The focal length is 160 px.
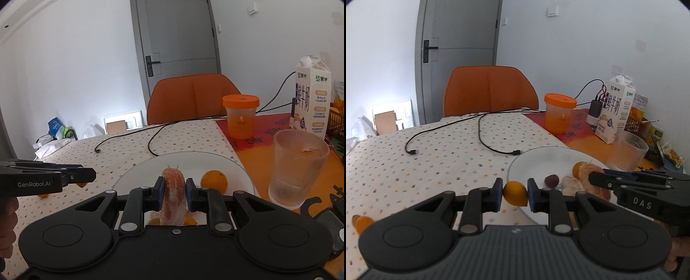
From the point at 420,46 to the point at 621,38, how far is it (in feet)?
5.261

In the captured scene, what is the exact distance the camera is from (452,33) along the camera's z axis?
1221mm

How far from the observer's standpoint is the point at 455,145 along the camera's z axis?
1.220 ft

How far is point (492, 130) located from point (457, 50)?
1.391 metres

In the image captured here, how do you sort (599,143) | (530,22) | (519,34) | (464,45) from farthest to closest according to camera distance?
1. (464,45)
2. (519,34)
3. (530,22)
4. (599,143)

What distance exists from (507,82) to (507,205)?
678mm

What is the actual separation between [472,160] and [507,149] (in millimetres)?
91

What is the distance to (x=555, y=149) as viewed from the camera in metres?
0.332

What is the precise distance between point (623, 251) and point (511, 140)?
385 millimetres

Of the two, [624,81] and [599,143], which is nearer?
[624,81]

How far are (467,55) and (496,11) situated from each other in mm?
632

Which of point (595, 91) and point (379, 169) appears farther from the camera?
point (595, 91)

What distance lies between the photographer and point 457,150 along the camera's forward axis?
1.167 feet

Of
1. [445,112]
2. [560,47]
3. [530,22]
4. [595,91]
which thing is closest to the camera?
[445,112]

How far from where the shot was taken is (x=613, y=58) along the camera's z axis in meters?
0.635

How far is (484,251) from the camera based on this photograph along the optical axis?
4.7 cm

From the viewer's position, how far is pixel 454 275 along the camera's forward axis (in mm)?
34

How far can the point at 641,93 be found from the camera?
0.570 metres

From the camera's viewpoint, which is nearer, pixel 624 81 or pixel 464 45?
pixel 624 81

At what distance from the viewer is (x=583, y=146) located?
440mm

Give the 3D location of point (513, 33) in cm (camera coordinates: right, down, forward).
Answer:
(-3.2, -105.3, 126.8)

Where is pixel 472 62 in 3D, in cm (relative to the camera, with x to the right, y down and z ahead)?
(-46.8, -86.8, 150.6)

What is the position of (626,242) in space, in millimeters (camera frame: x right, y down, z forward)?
(43, 39, 43)
